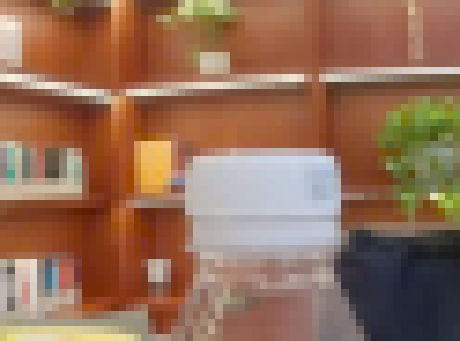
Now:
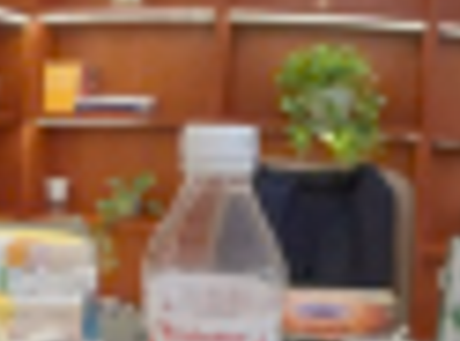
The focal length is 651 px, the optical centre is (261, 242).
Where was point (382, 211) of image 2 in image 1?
out of view
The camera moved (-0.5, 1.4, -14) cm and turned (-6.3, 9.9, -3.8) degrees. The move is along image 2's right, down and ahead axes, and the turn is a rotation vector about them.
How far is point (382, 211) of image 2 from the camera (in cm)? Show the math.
Same point in image 1: out of view, so can't triangulate
Estimated depth ≈ 111.7 cm
